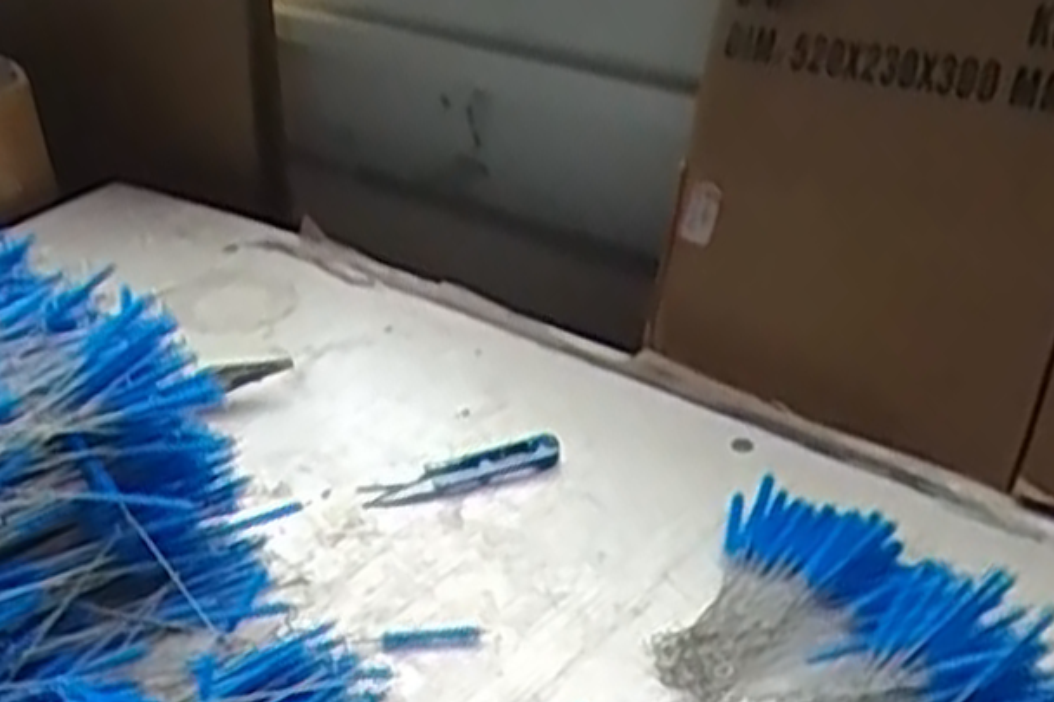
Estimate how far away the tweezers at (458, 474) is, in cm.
67.0
